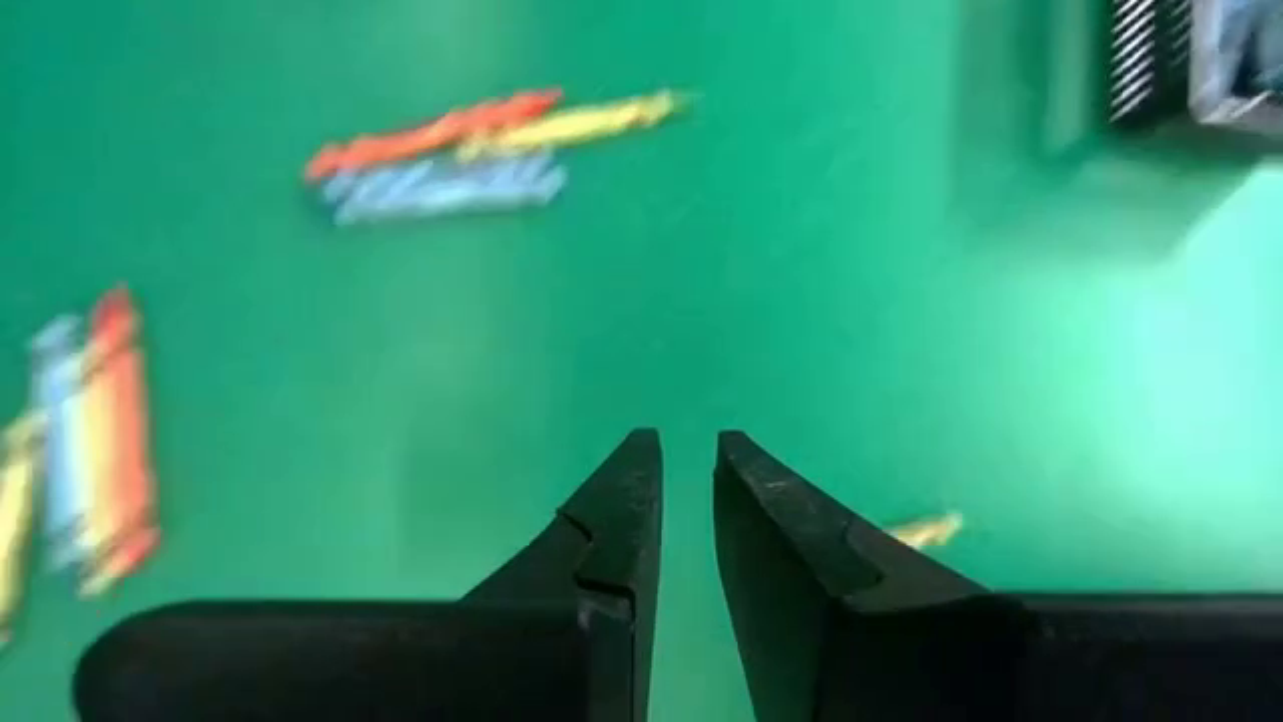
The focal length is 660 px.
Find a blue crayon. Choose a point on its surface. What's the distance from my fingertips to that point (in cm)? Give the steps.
Where the fingertips would meet: pixel (700, 468), depth ≈ 10.9 cm
Blue crayon: pixel (55, 343), depth ≈ 21.8 cm
Ahead = object depth - fingertip depth = 21.8 - 10.9 = 10.9 cm
Right of the fingertips ≈ -20.7 cm
Down from the fingertips ≈ -2.3 cm
Distance = sqrt(ahead^2 + right^2 + down^2) = sqrt(10.9^2 + (-20.7)^2 + (-2.3)^2) = 23.5 cm
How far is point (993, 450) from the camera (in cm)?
27.3
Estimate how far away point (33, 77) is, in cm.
22.9
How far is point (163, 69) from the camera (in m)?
0.24
